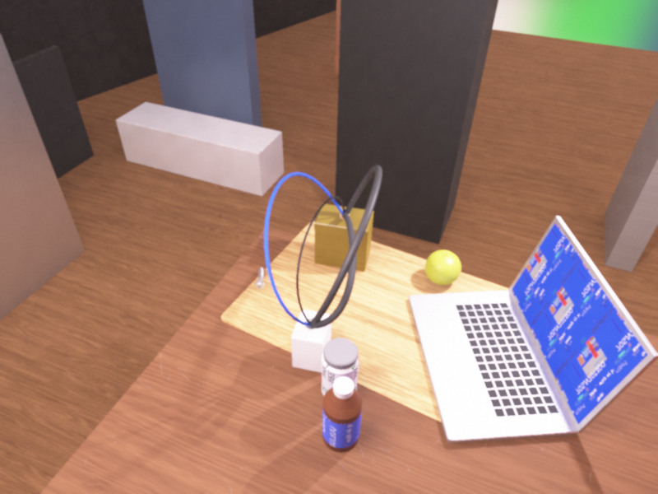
Determine whether the laptop at (x=530, y=348) is positioned farther from the camera than the bottle at (x=341, y=416). Answer yes or no. Answer: yes
Determine whether pixel (x=492, y=356) is positioned farther from the camera than the jar at (x=339, y=362). Answer yes or no. Answer: yes
Determine whether pixel (x=541, y=249) is positioned farther from the camera than pixel (x=345, y=347). Answer yes or no. Answer: yes
Determine whether pixel (x=208, y=38) is positioned farther from the camera than pixel (x=433, y=298). Answer yes or no. Answer: yes
Determine whether pixel (x=598, y=316) is positioned farther from the camera than pixel (x=360, y=255). Answer yes or no. Answer: no
